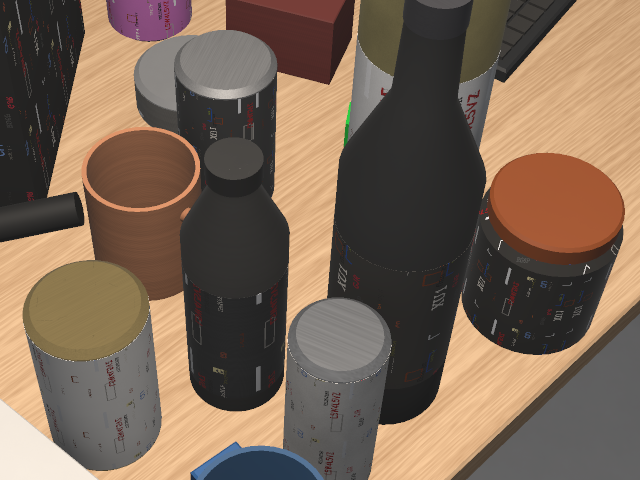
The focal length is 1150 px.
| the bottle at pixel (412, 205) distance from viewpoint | 56.0 cm |
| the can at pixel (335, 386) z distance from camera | 57.3 cm |
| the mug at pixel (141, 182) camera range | 77.4 cm |
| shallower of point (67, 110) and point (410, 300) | point (410, 300) |
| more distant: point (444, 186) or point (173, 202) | point (173, 202) |
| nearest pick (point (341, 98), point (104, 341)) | point (104, 341) |
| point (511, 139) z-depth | 87.4 cm |
